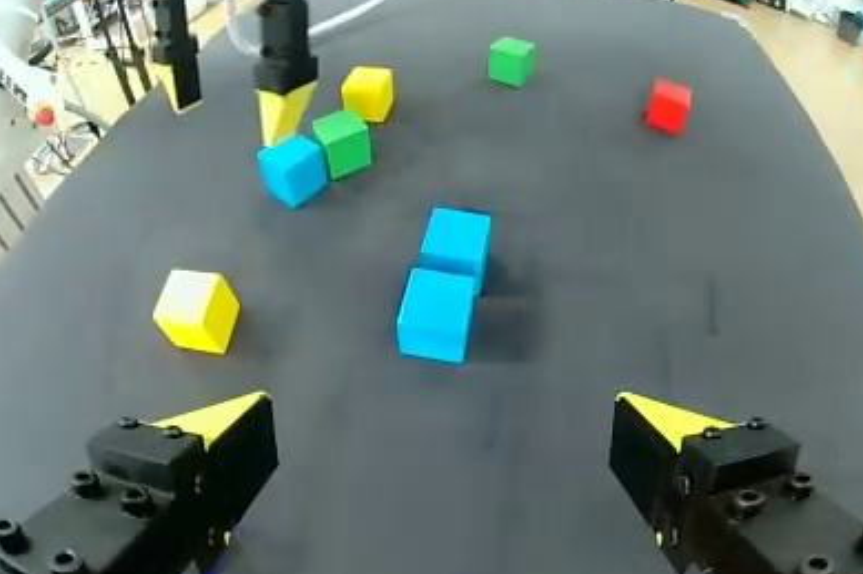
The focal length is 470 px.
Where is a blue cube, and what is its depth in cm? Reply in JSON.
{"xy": [438, 302], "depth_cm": 20.1}
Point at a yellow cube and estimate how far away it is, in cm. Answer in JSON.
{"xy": [196, 309], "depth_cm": 19.1}
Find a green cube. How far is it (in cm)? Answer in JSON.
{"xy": [344, 136], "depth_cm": 27.9}
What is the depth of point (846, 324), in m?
0.224
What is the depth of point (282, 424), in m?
0.188
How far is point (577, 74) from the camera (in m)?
0.400
